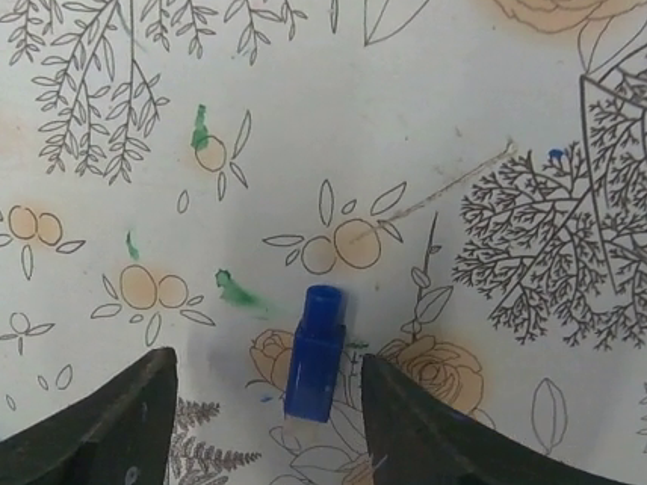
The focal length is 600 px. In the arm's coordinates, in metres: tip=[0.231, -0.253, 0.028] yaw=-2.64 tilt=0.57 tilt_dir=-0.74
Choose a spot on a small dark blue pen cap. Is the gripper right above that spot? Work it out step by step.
Small dark blue pen cap: pixel (319, 337)
Spot straight below the gripper: (276, 346)
Error right in the picture ≈ 0.013 m
Error up in the picture ≈ 0.009 m
Picture right, in the arm's axes = (cos(yaw), sin(yaw)) = (cos(-2.64), sin(-2.64)) = (-0.877, -0.481)
Picture up, in the arm's axes = (-sin(yaw), cos(yaw)) = (0.481, -0.877)
Move = error right · picture right + error up · picture up = 0.013 · (-0.877, -0.481) + 0.009 · (0.481, -0.877) = (-0.007, -0.014) m
Target = tip + move = (0.231, -0.253) + (-0.007, -0.014) = (0.224, -0.267) m
Distance to move = √((-0.007)² + (-0.014)²) = 0.016 m
Lined up (within 0.02 m)? 0.016 < 0.02, so yes
